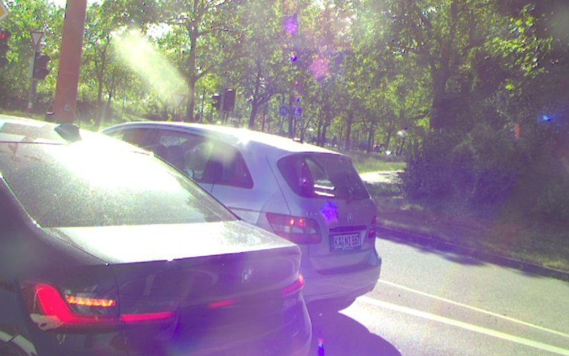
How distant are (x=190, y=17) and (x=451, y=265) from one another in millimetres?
27493

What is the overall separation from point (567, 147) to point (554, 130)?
54 centimetres

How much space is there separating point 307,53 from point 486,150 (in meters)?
16.1

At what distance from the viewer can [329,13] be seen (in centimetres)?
2963

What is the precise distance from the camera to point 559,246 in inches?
503

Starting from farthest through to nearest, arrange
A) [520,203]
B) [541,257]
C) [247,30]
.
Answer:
[247,30]
[520,203]
[541,257]

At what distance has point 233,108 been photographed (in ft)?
73.6

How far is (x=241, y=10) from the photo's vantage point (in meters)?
36.6

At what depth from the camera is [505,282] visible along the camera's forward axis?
9767 mm

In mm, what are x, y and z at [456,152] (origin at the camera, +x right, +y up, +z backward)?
(4422, 622, -16849)

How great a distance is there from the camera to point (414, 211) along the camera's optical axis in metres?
16.3

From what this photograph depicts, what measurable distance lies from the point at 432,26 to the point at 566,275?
23.2m

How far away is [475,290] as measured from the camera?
29.0ft

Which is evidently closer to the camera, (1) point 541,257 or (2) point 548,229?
(1) point 541,257

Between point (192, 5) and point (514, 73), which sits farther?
point (192, 5)

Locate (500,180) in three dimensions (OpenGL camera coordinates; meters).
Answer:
(5.01, -0.04, -15.19)

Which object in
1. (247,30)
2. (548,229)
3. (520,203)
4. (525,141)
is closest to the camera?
(548,229)

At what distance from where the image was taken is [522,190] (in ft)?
51.4

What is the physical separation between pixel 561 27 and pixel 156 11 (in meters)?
25.2

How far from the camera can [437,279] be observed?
9.31 metres

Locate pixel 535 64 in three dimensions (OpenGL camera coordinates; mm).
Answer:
(5237, 2268, -13532)

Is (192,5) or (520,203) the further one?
(192,5)

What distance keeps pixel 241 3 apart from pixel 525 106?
19.5m
